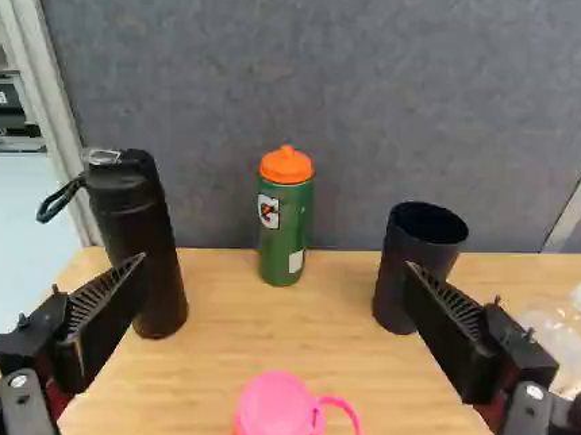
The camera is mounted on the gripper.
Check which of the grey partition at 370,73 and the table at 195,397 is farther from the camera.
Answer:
the grey partition
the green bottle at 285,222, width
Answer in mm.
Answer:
73mm
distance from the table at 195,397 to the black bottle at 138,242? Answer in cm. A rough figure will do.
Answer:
19cm
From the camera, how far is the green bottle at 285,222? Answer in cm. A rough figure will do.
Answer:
44cm
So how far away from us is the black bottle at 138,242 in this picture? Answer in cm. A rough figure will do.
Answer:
34cm
